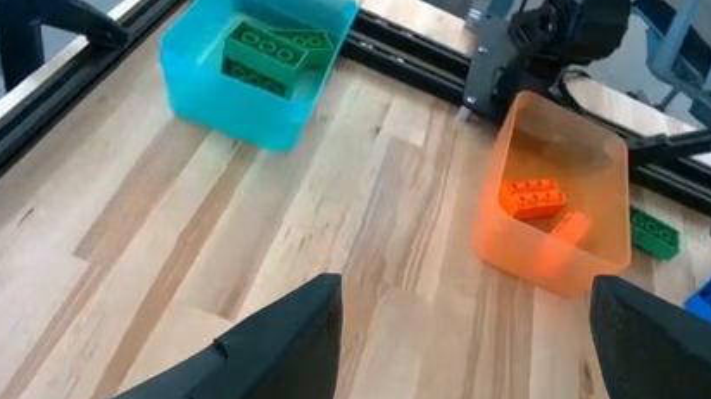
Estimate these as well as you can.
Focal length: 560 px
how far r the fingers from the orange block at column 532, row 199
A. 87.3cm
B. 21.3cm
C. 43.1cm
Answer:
C.
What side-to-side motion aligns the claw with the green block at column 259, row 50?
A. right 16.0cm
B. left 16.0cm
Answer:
B.
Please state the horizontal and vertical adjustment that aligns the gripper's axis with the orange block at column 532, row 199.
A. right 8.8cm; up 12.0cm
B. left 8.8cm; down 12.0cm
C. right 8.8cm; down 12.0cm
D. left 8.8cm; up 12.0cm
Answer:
C.
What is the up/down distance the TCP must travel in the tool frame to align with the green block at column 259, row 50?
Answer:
up 1.5cm
